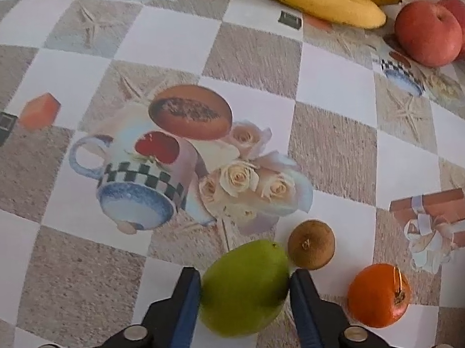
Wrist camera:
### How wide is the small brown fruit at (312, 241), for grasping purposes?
Around 2.5 centimeters across.

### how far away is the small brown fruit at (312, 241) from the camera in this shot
Roughly 15.1 centimeters.

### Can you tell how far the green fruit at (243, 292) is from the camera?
Roughly 11.1 centimeters from the viewpoint.

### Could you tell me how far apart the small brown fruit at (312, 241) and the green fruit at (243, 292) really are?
Approximately 5.5 centimeters.

